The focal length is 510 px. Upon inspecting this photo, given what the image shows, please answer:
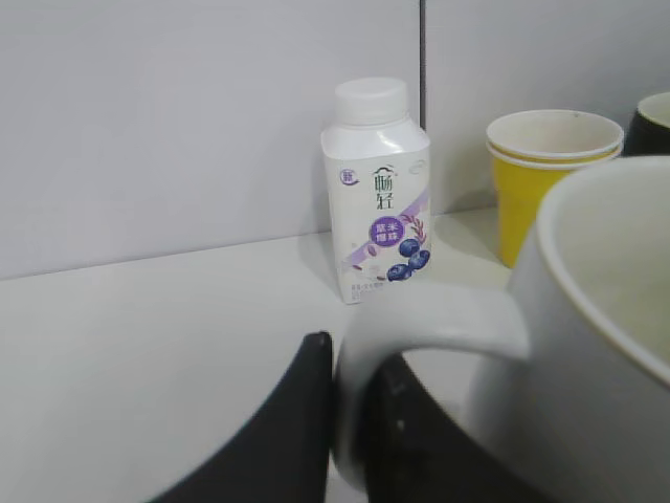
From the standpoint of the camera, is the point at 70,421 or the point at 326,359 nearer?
the point at 326,359

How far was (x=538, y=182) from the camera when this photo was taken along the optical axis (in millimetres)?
280

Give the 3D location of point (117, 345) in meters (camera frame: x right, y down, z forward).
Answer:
(-0.124, 0.063, 0.295)

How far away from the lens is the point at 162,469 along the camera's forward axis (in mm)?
222

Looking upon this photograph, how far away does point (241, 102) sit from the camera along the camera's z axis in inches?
13.18

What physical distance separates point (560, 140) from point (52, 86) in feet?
1.015

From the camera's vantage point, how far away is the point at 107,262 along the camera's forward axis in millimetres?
375

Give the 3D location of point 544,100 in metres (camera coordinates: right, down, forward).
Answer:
(0.149, -0.095, 0.369)

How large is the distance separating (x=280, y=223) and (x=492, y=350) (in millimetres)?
303

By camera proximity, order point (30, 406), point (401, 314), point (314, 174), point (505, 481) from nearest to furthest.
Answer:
point (505, 481) < point (401, 314) < point (30, 406) < point (314, 174)

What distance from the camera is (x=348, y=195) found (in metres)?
0.274

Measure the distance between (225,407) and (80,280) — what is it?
17.3 centimetres

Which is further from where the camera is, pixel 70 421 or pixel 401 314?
pixel 70 421

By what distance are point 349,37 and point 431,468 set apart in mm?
301

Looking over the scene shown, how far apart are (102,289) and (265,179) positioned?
5.17 inches

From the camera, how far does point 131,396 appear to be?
0.260m

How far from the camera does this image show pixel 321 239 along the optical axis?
37.9cm

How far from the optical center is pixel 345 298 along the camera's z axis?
1.012ft

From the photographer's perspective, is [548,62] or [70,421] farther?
[548,62]

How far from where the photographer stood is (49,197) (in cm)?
34.6

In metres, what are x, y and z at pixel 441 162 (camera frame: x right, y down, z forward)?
(0.078, -0.052, 0.380)

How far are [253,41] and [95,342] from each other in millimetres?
202

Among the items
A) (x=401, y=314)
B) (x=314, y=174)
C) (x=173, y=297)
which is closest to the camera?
(x=401, y=314)
